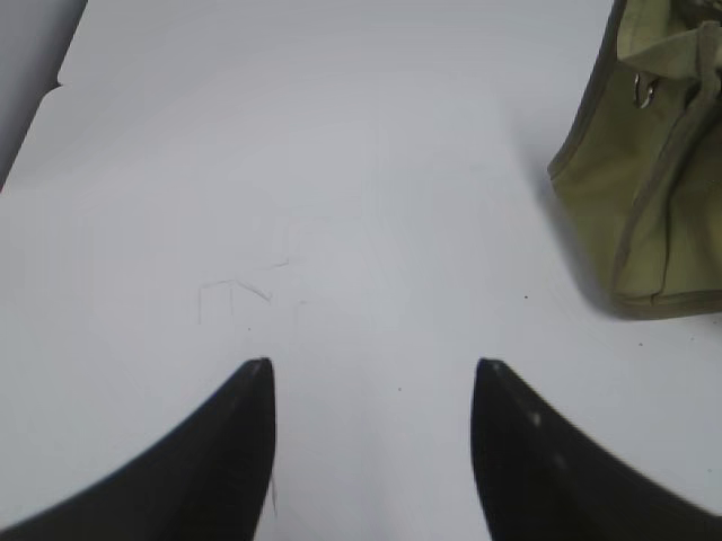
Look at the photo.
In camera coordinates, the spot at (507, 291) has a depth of 16.7 inches.
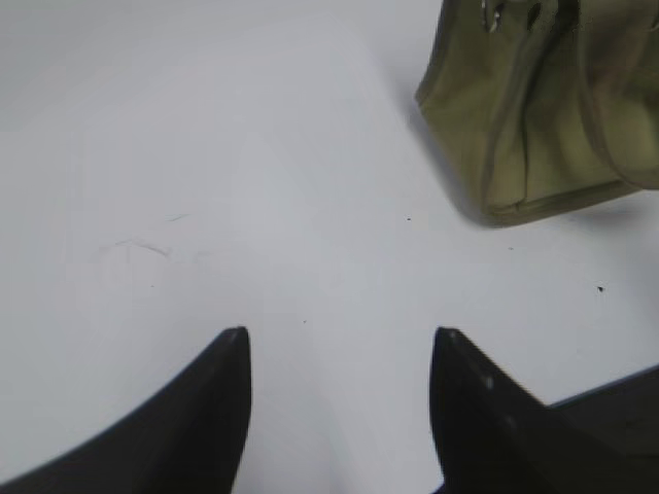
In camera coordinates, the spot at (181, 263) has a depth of 15.9 inches.
